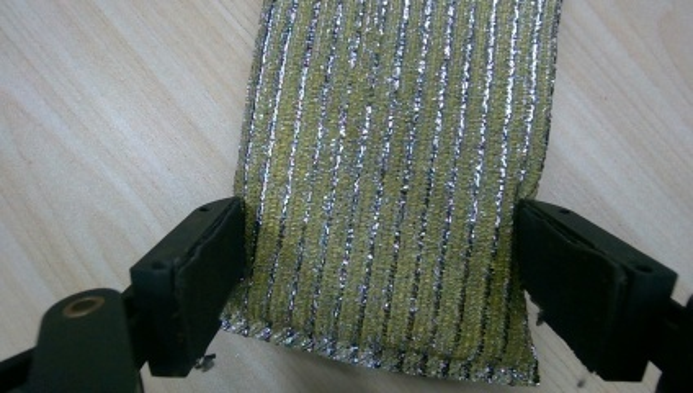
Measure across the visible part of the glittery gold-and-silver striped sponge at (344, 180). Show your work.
True span ≈ 7.6 cm
Edges: (238, 174), (533, 192)
Span in the image = √((533 − 238)² + (192 − 174)²) = 296 px
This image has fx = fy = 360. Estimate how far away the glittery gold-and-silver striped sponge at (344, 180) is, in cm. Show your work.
Depth = focal length × true span / span in the image = 360 × 7.6 / 296 = 9.2 cm
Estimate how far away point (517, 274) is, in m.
0.089
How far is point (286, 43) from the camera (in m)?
0.100
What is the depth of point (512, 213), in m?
0.089
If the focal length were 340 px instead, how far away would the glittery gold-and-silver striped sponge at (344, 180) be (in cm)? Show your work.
Depth = focal length × true span / span in the image = 340 × 7.6 / 296 = 8.7 cm
